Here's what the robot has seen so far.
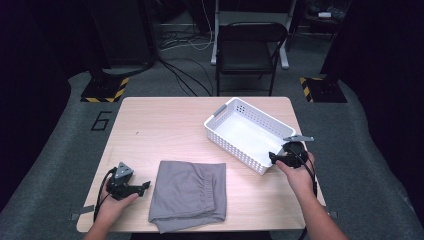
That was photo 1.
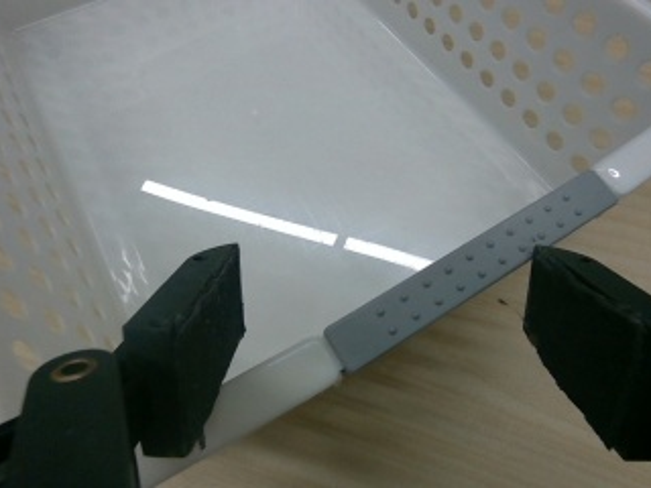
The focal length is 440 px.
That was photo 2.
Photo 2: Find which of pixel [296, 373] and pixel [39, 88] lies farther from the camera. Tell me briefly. The farther one is pixel [39, 88].
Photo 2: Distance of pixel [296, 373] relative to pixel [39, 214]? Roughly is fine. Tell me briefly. Around 13 centimetres, point to point.
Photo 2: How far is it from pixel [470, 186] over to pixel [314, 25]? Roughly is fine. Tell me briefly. approx 14 centimetres
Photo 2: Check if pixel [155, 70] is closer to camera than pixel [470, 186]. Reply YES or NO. NO
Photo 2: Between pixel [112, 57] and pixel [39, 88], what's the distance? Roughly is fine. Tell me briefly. Roughly 4 centimetres in a straight line.
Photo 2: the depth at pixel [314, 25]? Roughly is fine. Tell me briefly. That's 26 centimetres.
